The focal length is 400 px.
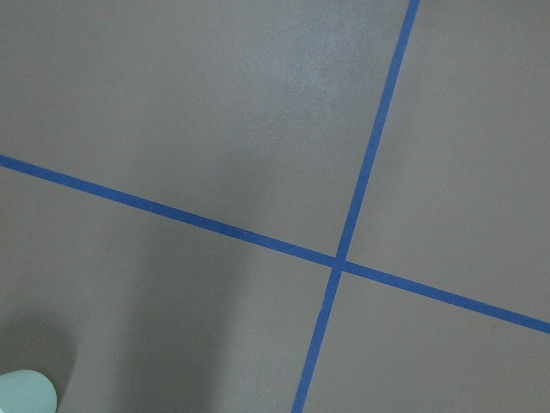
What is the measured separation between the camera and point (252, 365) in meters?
0.364

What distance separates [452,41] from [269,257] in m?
0.285

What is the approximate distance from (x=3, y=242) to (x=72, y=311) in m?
0.091

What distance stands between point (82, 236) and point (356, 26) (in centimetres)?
33.4

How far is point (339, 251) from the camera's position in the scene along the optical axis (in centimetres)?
37.8

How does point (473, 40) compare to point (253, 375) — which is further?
point (473, 40)

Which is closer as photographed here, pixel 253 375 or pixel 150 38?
pixel 253 375

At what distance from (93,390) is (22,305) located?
3.94 inches

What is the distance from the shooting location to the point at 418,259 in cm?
38.0

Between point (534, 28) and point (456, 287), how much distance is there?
27.9cm

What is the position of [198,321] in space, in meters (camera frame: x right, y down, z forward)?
(-0.071, 0.107, 0.366)

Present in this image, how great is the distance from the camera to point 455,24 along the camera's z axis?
403 millimetres

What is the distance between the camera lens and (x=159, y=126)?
38.0 cm

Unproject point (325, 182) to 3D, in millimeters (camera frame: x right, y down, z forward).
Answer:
(48, -21, 382)

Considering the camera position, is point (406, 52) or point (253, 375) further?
point (406, 52)

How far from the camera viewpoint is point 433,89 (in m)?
0.395

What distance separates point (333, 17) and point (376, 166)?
0.512 ft

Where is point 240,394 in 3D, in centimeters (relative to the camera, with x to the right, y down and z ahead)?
(-3.2, 17.3, 36.1)

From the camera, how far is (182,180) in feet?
1.235

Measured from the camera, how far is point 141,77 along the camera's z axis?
0.383 meters

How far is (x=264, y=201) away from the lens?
378 mm
